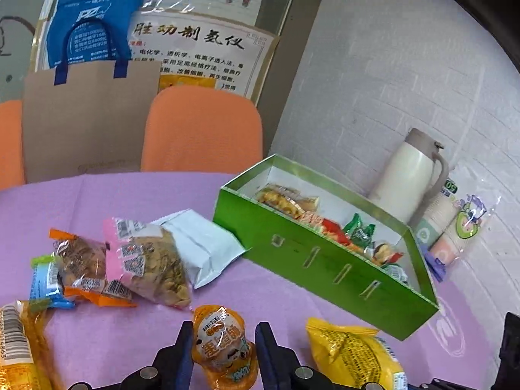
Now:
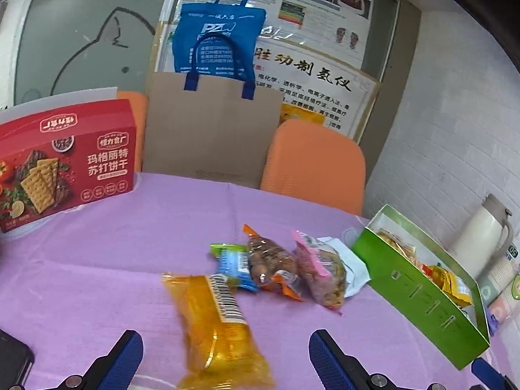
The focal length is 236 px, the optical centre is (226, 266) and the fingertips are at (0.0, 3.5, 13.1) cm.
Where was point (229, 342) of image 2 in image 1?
[8, 389]
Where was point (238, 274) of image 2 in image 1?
[47, 292]
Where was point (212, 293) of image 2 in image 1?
out of view
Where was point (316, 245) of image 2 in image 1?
[131, 231]
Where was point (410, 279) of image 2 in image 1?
[299, 243]
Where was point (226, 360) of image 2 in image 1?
out of view
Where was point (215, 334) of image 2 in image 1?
out of view
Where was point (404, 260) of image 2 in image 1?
[286, 221]
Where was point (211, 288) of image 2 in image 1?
out of view
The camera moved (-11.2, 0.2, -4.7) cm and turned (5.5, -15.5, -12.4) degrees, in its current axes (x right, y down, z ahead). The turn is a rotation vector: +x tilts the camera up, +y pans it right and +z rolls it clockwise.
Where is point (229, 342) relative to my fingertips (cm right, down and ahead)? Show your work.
Same point in image 1: (8, 389)
Lens distortion: too large to triangulate
Estimated depth: about 14.7 cm
Right of the camera: about 0.2 cm
Down from the camera: about 5.0 cm
From the fingertips = (right, down, depth) - fingertips = (0.2, 5.0, 14.7) - (0.0, 3.5, 13.1) = (0.2, 1.5, 1.6) cm
Between the fingers? no
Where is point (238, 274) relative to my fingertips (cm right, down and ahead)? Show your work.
Same point in image 1: (47, 292)
Lens distortion: too large to triangulate
Estimated depth: about 22.4 cm
Right of the camera = (x - centre x) * depth / focal length = (238 - 226) * 22.4 / 236 = 1.1 cm
Down from the camera = (y - centre y) * depth / focal length = (274 - 266) * 22.4 / 236 = 0.8 cm
From the fingertips = (right, down, depth) - fingertips = (1.1, 0.8, 22.4) - (0.0, 3.5, 13.1) = (1.1, -2.7, 9.3) cm
Between the fingers? no
